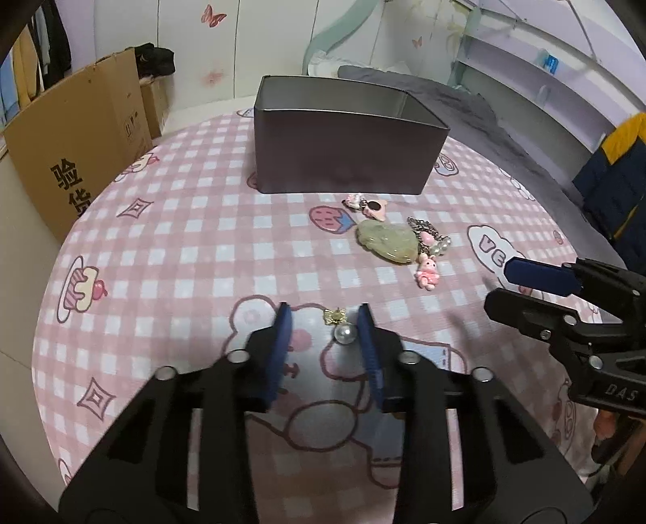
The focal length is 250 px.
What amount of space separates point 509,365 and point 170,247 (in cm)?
23.3

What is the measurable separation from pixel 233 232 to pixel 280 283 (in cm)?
4.8

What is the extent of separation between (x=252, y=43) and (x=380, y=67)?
77.8 centimetres

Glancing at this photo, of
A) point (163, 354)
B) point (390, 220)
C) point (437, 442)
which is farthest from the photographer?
point (390, 220)

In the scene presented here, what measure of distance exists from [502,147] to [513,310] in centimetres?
118.3

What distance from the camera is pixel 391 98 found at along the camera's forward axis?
8.36 inches

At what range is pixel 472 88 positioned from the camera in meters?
1.304

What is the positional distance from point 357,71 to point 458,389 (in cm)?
127.4

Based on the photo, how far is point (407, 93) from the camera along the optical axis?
8.06 inches

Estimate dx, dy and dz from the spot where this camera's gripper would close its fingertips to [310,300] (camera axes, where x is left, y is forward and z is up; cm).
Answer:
(0.8, 0.2, 0.7)

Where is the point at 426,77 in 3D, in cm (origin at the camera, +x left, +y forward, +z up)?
(-71.0, 133.6, 119.4)

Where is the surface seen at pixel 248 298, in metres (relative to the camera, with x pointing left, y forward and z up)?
(0.041, 0.128, -0.027)

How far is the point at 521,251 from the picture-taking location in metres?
0.183

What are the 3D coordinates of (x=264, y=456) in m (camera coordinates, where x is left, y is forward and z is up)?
(0.027, 0.079, -0.092)

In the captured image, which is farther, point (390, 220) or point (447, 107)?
point (447, 107)

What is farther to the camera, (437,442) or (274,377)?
(274,377)

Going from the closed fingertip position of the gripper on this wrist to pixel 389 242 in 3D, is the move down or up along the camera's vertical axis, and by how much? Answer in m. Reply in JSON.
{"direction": "up", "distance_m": 0.038}

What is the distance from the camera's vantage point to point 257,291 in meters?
0.131

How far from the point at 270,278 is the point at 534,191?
102.7 cm

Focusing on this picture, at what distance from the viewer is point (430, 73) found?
1.315m

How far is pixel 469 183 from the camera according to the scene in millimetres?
238

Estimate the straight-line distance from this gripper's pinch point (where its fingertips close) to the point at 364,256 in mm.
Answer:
46

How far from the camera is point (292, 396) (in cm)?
10.0

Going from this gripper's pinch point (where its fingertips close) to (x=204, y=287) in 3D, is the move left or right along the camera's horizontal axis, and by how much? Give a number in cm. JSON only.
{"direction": "left", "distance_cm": 6.7}

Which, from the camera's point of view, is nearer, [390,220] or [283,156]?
[283,156]

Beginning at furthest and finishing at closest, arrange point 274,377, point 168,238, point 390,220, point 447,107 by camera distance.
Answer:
point 447,107 → point 390,220 → point 168,238 → point 274,377

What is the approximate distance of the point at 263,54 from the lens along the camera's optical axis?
0.954 meters
